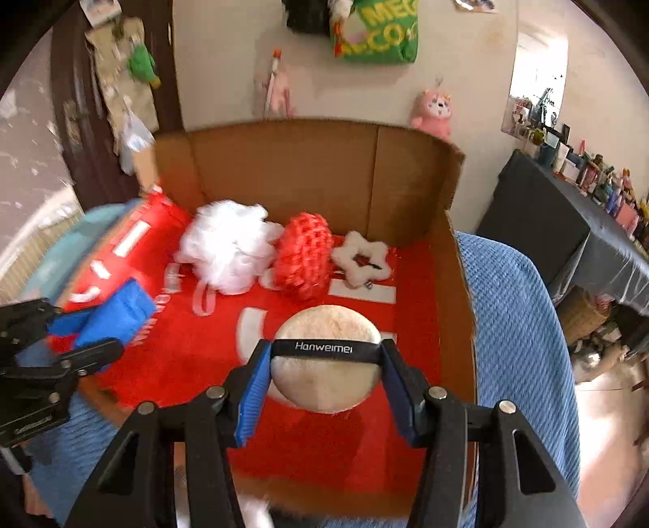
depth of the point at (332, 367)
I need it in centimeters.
I'd estimate 10.5 centimeters.
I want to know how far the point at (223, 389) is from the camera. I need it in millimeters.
Depth: 76 millimeters.
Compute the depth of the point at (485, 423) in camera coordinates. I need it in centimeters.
That's 6.2 centimeters.
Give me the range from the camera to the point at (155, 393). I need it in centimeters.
The depth is 15.7 centimeters.
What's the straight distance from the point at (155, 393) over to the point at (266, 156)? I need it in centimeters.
The distance is about 24.7 centimeters.
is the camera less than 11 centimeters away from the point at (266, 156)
No
